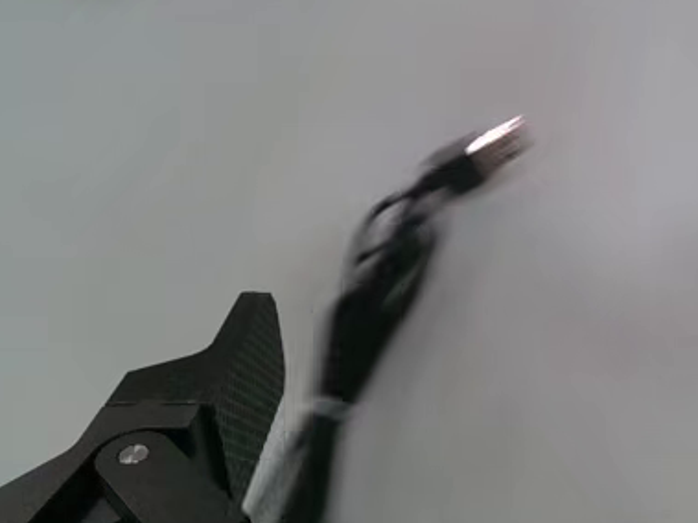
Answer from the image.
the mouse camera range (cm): mouse not visible
